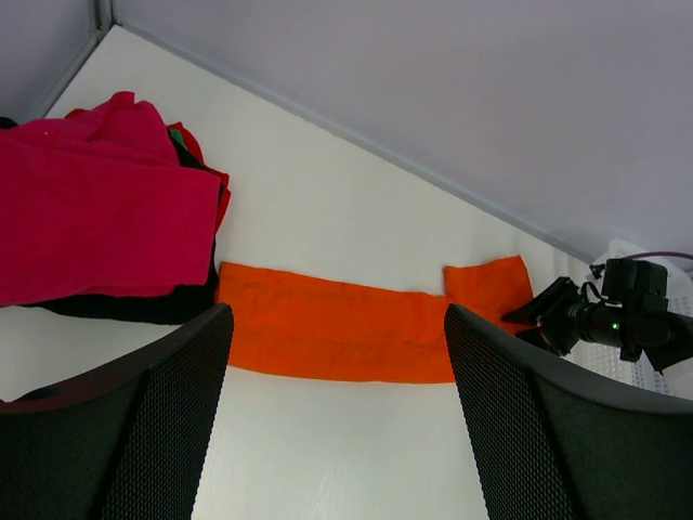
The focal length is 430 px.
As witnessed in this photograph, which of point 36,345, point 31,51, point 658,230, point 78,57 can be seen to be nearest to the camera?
point 36,345

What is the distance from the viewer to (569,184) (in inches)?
29.48

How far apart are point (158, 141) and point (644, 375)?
97.3 cm

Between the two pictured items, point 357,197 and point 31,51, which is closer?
point 31,51

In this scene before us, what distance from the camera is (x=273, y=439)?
0.529 metres

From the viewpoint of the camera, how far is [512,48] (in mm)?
546

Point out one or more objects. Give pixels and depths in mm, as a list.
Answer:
- orange strip (347, 330): 614 mm
- pink shirt (99, 217): 426 mm

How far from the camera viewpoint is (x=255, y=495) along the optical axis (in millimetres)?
499

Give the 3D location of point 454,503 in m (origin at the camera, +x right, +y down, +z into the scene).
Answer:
(0.152, 0.342, 0.600)

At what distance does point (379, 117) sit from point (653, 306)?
0.480 metres

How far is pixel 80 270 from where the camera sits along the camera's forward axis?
41.9cm

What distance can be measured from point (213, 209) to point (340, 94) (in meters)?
0.312

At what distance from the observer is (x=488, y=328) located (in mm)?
119

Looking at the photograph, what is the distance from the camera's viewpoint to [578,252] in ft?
2.967

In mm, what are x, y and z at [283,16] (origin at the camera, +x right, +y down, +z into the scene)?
(-88, -335, 576)

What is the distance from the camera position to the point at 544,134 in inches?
26.07

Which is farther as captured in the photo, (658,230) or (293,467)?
(658,230)

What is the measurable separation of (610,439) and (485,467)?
0.199 feet
